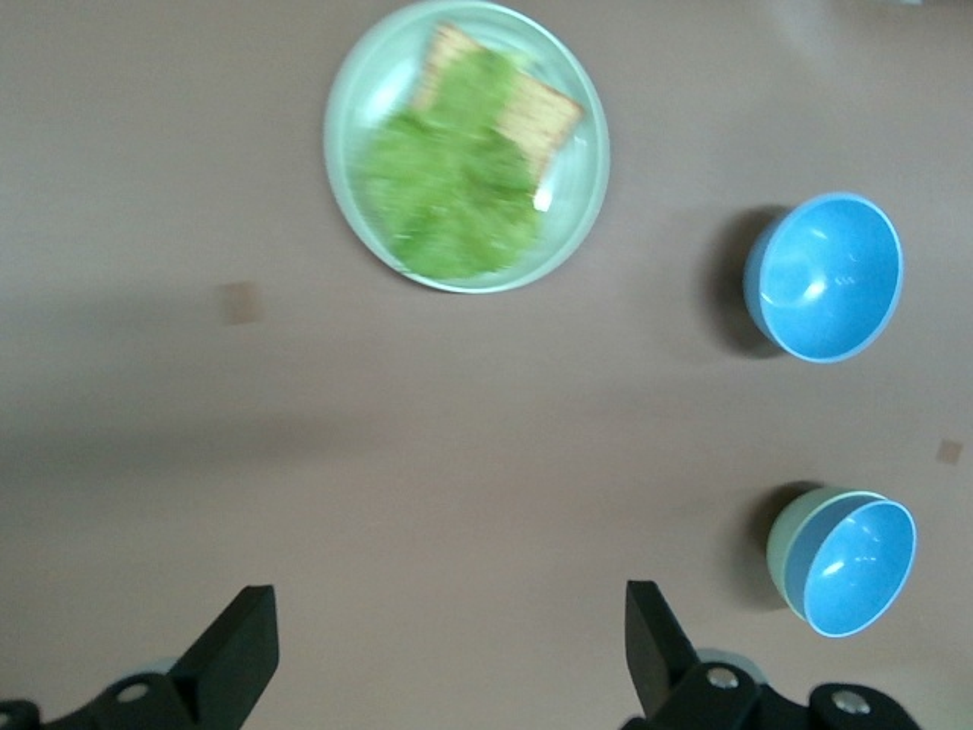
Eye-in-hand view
Query: What 3D move, in the hand's own frame, puts the fingertips on the green bowl near 380,72?
Result: left: 0.067 m; up: 0.248 m; forward: 0.266 m
